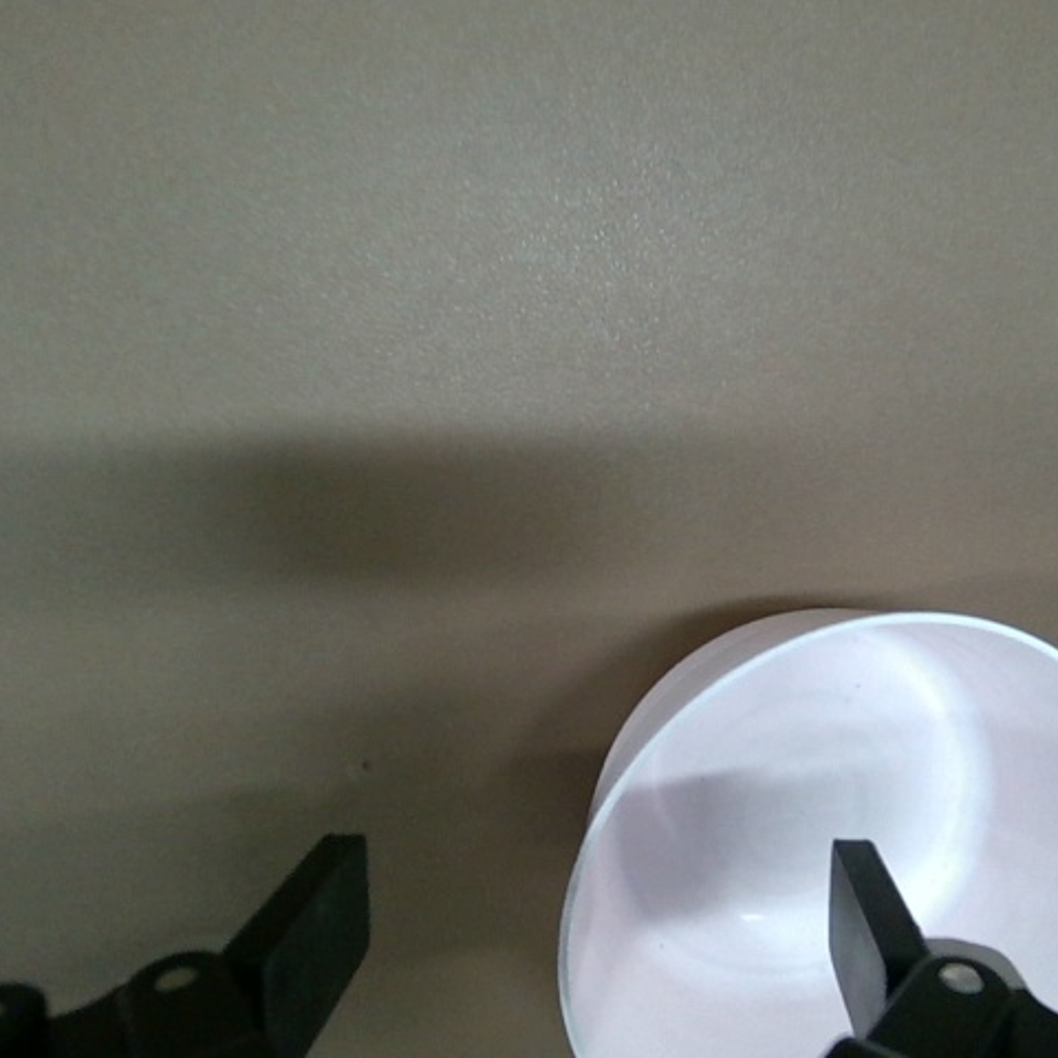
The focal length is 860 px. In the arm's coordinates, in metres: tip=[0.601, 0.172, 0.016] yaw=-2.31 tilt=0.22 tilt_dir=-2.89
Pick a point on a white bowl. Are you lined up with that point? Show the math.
White bowl: at (935, 737)
Going straight down, the gripper lands at: (585, 790)
Offset right in the image: about 0.081 m
Offset up in the image: about 0.008 m
Image right, in the arm's axes = (cos(yaw), sin(yaw)) = (cos(-2.31), sin(-2.31)) = (-0.674, -0.739)
Image up, in the arm's axes = (-sin(yaw), cos(yaw)) = (0.739, -0.674)
Move = offset right * image right + offset up * image up = 0.081 * (-0.674, -0.739) + 0.008 * (0.739, -0.674) = (-0.049, -0.065) m
Target = tip + move = (0.601, 0.172) + (-0.049, -0.065) = (0.552, 0.107) m
Distance to move = sqrt((-0.049)^2 + (-0.065)^2) = 0.081 m
Lined up (within 0.02 m)? 0.081 >= 0.02, so no
